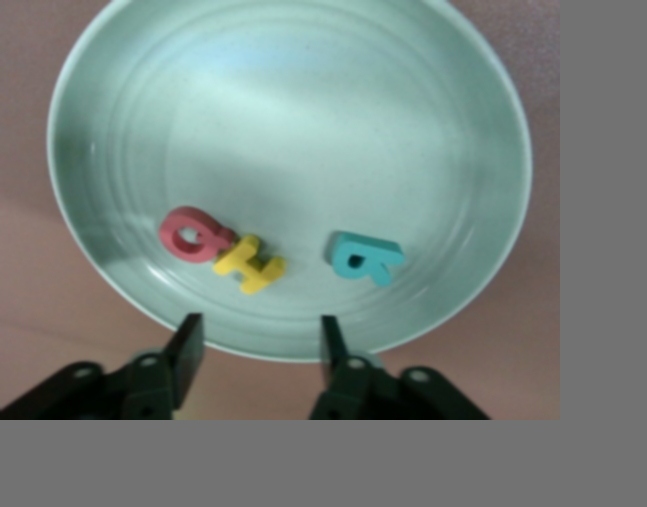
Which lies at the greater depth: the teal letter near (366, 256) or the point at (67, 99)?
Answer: the teal letter near (366, 256)
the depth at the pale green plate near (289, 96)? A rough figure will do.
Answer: 14 centimetres
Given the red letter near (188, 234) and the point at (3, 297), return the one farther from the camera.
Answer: the point at (3, 297)
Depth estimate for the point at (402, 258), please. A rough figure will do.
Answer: 17 centimetres
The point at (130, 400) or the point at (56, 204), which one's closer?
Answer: the point at (130, 400)
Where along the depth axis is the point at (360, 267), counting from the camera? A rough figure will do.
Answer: 18 centimetres
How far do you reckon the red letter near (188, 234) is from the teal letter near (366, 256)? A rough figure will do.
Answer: 9 centimetres
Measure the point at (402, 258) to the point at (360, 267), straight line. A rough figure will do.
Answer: 2 centimetres
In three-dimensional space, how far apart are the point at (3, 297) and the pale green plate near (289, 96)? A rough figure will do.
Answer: 25 centimetres
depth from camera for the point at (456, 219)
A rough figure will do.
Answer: 16 centimetres
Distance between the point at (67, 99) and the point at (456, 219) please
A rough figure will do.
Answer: 17 centimetres
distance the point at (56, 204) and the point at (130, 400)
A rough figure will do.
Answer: 14 centimetres
